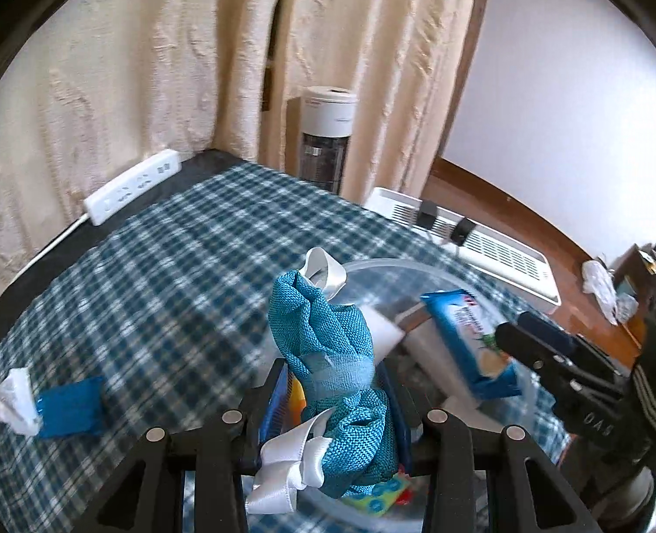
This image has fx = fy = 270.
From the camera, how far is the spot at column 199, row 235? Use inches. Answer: Roughly 11.5 inches.
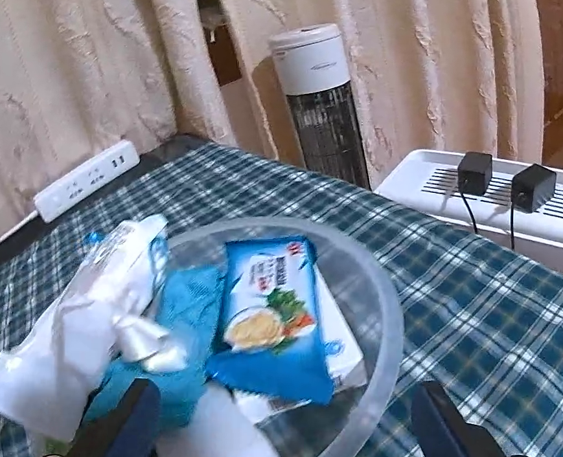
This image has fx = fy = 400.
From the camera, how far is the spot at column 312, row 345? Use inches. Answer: Roughly 6.5 inches.
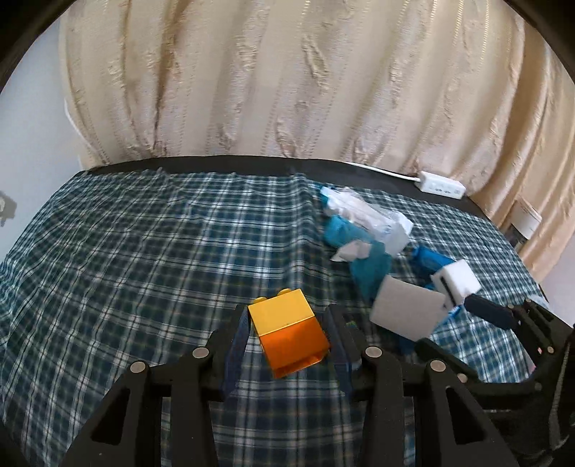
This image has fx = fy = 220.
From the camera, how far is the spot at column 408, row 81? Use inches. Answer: Roughly 11.5 inches.
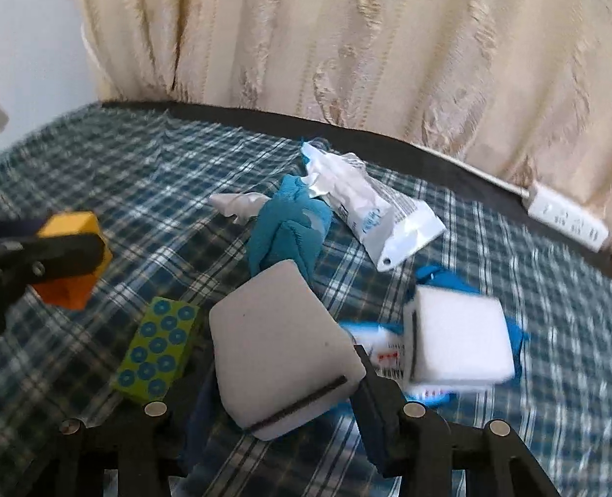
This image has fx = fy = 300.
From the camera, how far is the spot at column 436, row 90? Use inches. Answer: Roughly 13.5 inches.
